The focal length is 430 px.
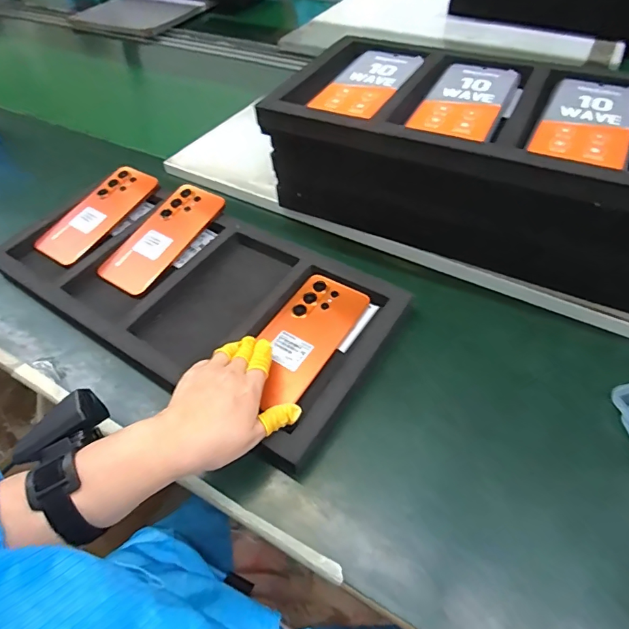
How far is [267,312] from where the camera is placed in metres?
0.468

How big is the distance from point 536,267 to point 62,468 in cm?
45.9

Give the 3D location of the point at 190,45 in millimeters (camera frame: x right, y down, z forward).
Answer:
(-312, -679, 1096)

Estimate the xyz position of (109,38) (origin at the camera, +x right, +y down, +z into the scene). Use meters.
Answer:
(-0.549, -0.738, 1.159)

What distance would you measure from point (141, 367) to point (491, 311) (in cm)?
36.9

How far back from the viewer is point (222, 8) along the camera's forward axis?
1.243 metres

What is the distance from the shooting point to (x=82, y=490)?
0.998 feet

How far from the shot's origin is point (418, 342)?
455mm

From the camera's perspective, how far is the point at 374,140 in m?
0.402

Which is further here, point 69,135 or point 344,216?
point 69,135

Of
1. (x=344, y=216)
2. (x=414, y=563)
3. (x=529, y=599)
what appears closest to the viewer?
(x=529, y=599)

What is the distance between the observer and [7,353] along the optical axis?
1.592ft

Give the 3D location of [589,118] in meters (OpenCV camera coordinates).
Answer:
(0.258, -0.184, 0.406)

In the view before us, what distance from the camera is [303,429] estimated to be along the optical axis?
37.6cm

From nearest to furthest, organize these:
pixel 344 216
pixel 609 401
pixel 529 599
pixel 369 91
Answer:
pixel 529 599 < pixel 609 401 < pixel 369 91 < pixel 344 216

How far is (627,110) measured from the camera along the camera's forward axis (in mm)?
411

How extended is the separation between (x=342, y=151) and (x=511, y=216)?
17.3 cm

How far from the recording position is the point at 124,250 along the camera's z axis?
545 millimetres

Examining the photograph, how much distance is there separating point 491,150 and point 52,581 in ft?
1.361

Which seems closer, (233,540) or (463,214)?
(463,214)

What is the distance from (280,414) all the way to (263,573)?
315mm

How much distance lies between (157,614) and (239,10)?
1.477 metres
